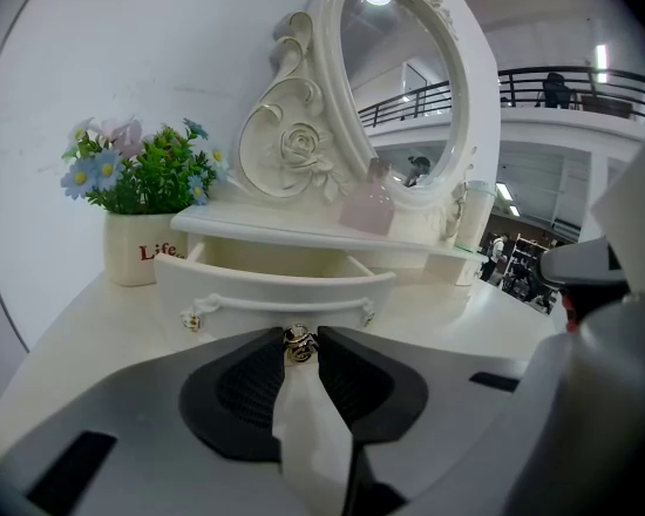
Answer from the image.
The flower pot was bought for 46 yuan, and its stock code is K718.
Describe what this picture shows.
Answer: A gripper is at the metal knob of an open drawer on a white dressing table, with an ornate mirror and a pot of flowers nearby.
Say the depth of the small metal knob at pixel (299, 347). [centimeters]
Answer: 10.3
The small metal knob at pixel (299, 347) from the surface at (265, 190), distance in centimeters?
Answer: 20.4
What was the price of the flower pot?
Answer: The flower pot cost 46 yuan.
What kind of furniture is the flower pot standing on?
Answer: A white dressing table
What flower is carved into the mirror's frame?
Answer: A rose
camera to the dressing table drawer at pixel (271, 291) distance pls
[centimeters]
Answer: 9.9
